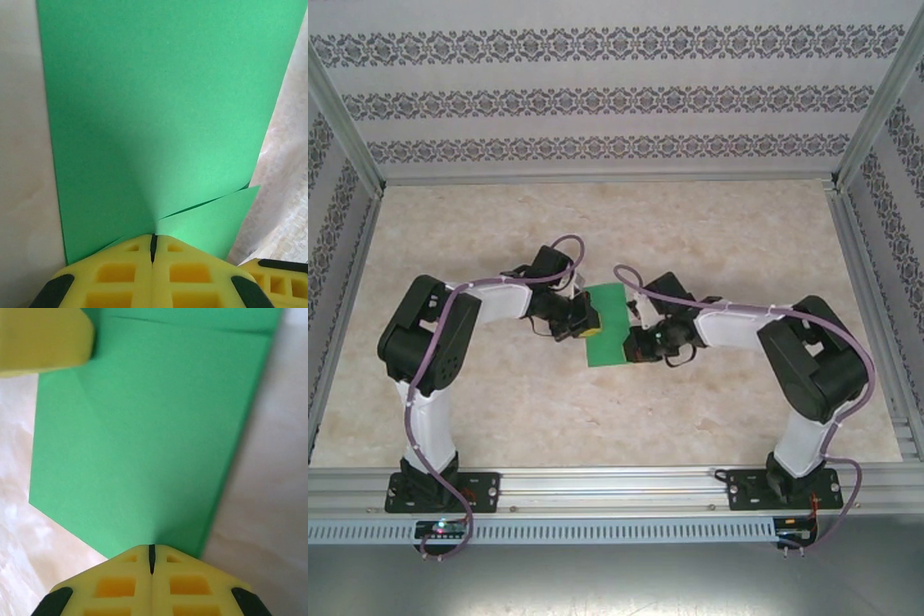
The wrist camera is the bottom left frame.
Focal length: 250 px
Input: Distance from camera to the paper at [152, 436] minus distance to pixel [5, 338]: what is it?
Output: around 0.021 m
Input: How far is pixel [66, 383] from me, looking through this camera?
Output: around 0.107 m
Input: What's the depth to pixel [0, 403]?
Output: around 0.135 m
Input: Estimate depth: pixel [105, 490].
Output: around 0.104 m
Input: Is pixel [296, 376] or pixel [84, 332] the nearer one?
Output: pixel [296, 376]
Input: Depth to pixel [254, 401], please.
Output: around 0.070 m
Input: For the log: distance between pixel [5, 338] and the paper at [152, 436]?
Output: around 0.051 m
